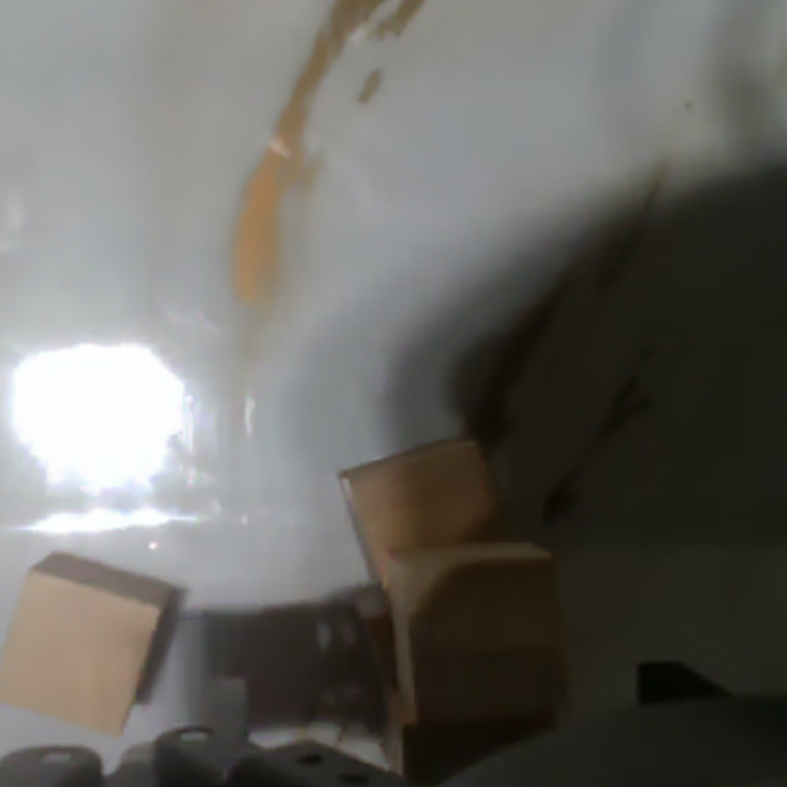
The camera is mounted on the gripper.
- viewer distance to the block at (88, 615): 24.9 centimetres.
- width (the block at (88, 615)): 3.0 centimetres.
